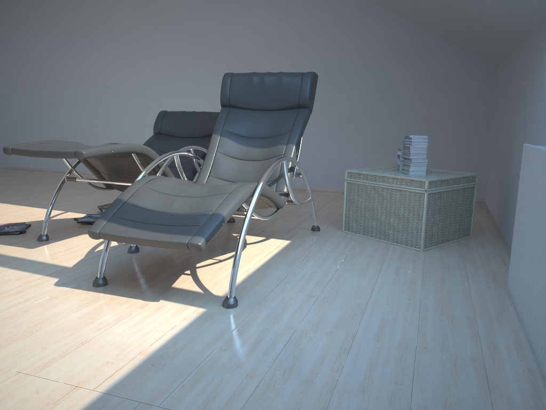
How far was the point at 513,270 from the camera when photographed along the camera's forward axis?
2.48 m

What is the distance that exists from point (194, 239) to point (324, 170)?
403 cm

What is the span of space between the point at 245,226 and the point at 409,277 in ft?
3.52

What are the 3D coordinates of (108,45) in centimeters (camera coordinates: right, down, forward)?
(-233, -226, 670)

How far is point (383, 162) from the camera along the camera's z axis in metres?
5.73

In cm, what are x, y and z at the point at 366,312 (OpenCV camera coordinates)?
(45, 51, 226)

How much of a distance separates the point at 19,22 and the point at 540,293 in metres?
7.82

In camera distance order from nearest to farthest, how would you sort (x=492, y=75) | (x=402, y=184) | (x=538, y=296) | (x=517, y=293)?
(x=538, y=296) < (x=517, y=293) < (x=402, y=184) < (x=492, y=75)

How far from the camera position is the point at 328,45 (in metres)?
5.71

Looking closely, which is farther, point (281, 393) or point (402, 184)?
point (402, 184)

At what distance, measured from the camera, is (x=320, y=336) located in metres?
1.99

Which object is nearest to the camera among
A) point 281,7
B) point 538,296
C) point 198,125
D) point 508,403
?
point 508,403

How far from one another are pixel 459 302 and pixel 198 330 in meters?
1.33

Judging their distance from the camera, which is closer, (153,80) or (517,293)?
(517,293)

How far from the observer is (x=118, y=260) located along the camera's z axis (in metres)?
2.97

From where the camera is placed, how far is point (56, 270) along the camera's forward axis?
2.75 m

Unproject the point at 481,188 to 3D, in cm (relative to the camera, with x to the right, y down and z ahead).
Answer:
(239, -19, 541)

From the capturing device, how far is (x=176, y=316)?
2.16 m

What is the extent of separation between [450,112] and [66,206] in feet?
14.0

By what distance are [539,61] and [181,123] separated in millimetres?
2978

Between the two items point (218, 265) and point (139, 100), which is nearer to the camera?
point (218, 265)

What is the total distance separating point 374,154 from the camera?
574cm

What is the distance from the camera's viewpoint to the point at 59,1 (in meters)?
6.85
